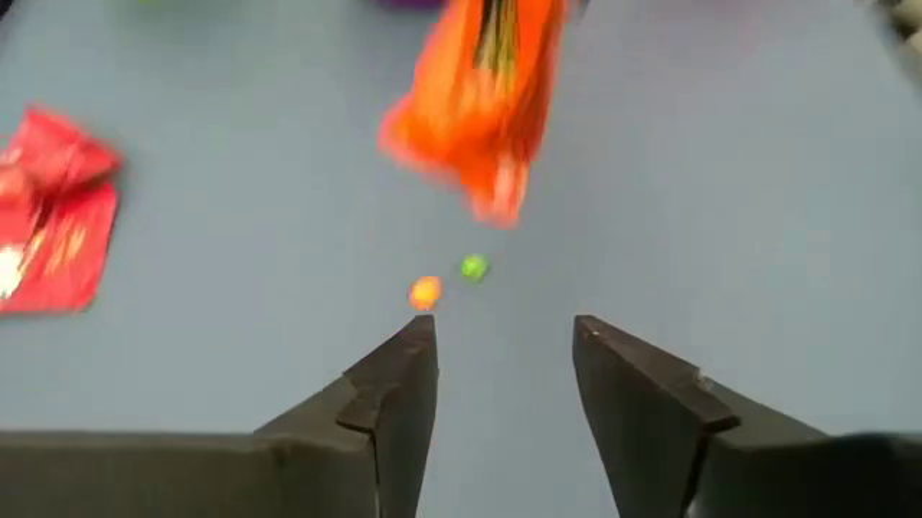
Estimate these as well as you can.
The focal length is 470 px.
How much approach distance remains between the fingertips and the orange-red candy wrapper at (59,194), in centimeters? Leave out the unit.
18.3

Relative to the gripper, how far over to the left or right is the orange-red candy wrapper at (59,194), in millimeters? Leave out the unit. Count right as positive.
-259

